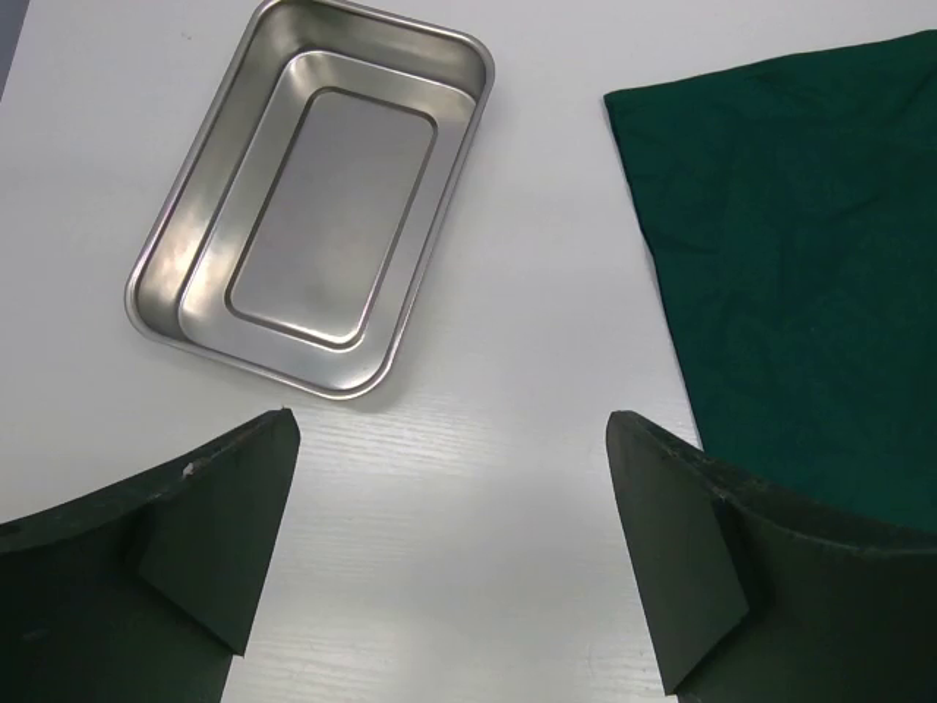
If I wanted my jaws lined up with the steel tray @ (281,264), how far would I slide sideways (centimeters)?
11.7 centimeters to the left
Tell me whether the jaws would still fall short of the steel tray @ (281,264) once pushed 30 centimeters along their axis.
no
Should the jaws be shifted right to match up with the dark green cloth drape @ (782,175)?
yes
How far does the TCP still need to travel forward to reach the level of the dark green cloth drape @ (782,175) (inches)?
approximately 9.9 inches
